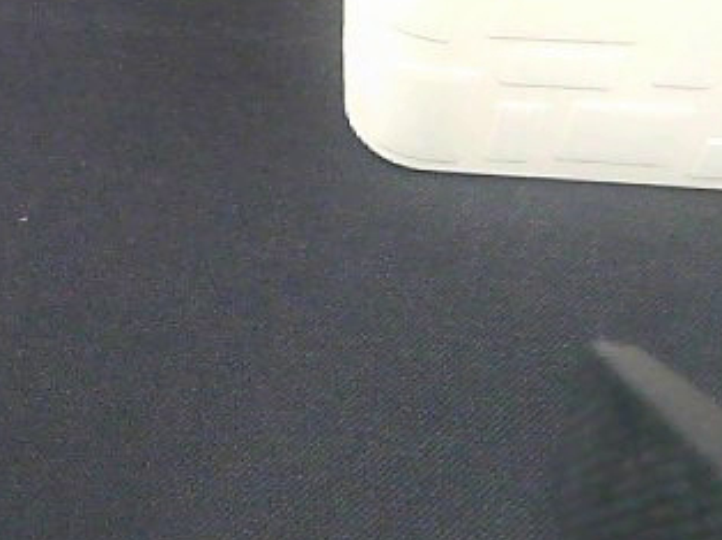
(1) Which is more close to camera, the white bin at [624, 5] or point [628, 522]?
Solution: point [628, 522]
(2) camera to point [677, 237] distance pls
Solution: about 43.9 cm
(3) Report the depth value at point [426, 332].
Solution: about 40.8 cm
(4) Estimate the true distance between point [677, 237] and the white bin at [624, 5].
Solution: about 10.8 cm
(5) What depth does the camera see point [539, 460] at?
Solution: about 38.7 cm
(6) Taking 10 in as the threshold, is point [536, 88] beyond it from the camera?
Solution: yes
